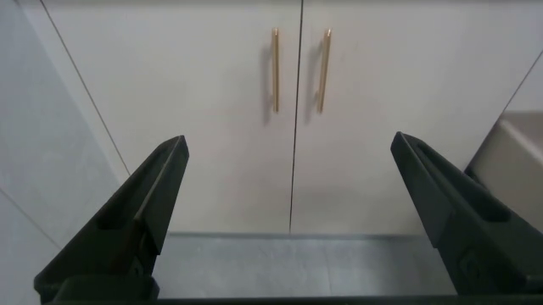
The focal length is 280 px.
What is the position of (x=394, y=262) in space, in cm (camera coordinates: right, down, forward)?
(40.5, 34.2, 86.7)

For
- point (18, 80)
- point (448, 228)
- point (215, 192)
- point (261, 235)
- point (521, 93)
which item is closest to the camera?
point (448, 228)

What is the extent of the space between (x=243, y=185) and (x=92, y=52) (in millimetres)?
407

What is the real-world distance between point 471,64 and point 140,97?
593 millimetres

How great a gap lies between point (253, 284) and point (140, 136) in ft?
1.805

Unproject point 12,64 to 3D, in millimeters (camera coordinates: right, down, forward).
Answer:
(-392, -140, 407)

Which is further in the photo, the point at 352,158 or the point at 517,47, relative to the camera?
the point at 352,158

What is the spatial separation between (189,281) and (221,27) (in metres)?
0.740

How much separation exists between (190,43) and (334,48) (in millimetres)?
236

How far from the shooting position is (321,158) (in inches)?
23.96

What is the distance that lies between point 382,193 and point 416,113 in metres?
0.242

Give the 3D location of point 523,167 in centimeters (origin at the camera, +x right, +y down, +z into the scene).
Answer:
(46.6, 2.0, 48.7)

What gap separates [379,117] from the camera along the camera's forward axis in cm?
52.9

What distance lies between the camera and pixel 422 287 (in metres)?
0.812

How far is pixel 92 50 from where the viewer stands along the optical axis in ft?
1.489

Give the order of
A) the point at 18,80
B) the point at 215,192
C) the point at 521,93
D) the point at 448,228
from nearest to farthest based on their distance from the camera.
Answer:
1. the point at 448,228
2. the point at 18,80
3. the point at 521,93
4. the point at 215,192

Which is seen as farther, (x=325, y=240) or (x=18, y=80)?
(x=325, y=240)

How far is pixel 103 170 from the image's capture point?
624 mm

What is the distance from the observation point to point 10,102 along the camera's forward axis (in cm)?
40.6

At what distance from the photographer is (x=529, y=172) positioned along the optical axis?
0.475 m

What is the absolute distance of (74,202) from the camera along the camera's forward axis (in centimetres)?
53.6

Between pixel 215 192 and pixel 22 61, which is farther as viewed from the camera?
pixel 215 192

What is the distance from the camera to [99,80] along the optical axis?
49.3cm
